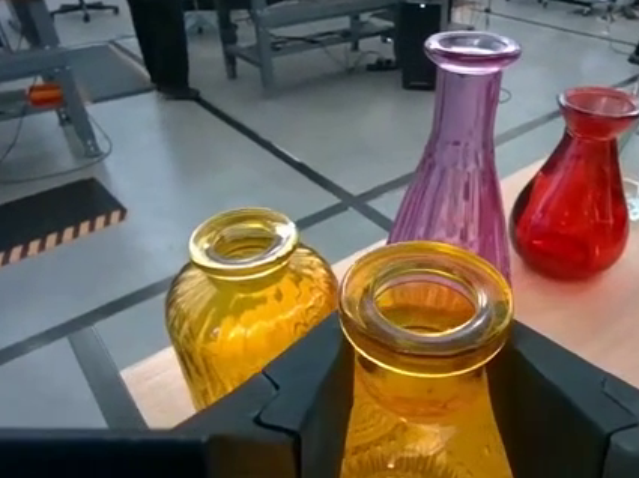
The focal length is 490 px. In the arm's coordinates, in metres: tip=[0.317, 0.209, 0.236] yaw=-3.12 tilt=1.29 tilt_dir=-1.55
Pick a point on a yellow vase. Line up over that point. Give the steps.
Yellow vase: at (423, 350)
Where the gripper would land: (426, 335)
Offset right in the picture ≈ -0.003 m
Offset up in the picture ≈ -0.020 m
Picture right, in the arm's axes = (cos(yaw), sin(yaw)) = (cos(-3.12), sin(-3.12)) = (-1.000, -0.022)
Picture up, in the arm's axes = (-sin(yaw), cos(yaw)) = (0.022, -1.000)
Move = offset right * picture right + offset up * picture up = -0.003 * (-1.000, -0.022) + (-0.020) * (0.022, -1.000) = (0.003, 0.020) m
Goal = tip + move = (0.317, 0.209) + (0.003, 0.020) = (0.320, 0.229) m
Length of the move = sqrt(0.003^2 + 0.020^2) = 0.02022 m
Lined up before moving (within 0.02 m)? 0.02022 >= 0.02, so no
